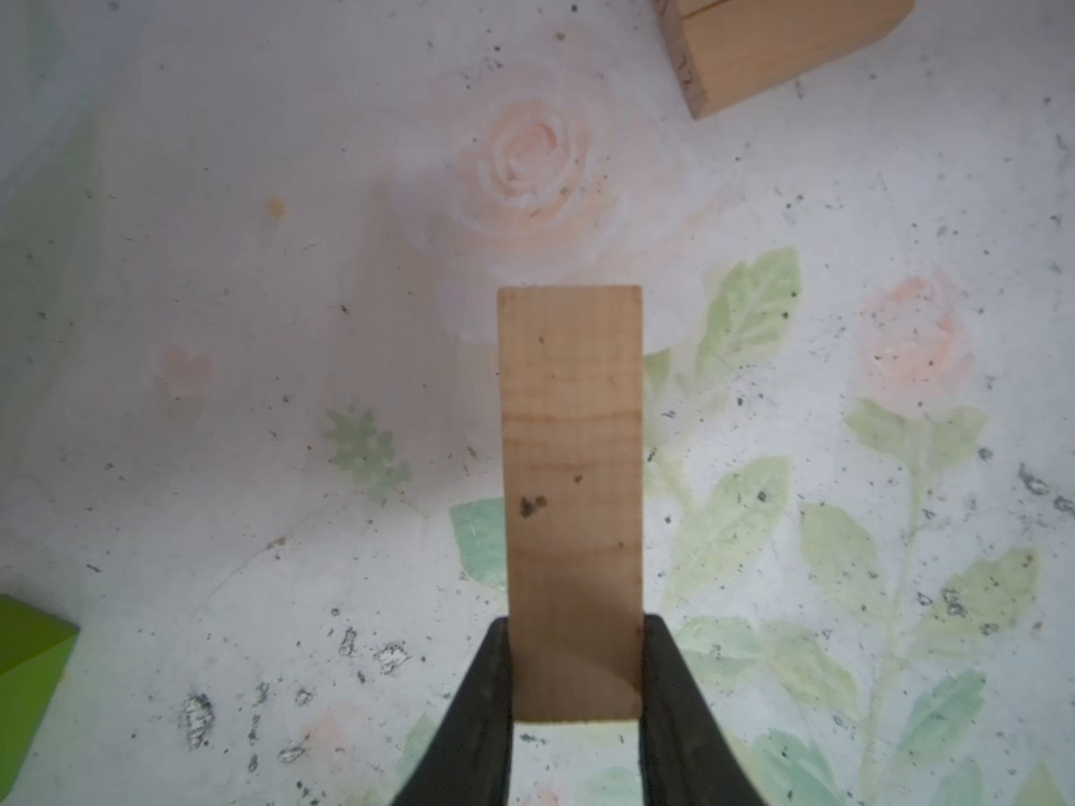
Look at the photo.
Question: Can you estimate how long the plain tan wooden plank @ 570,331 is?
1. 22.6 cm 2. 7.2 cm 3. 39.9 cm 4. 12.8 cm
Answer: 2

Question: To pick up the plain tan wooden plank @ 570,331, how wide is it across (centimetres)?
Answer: 2.4 cm

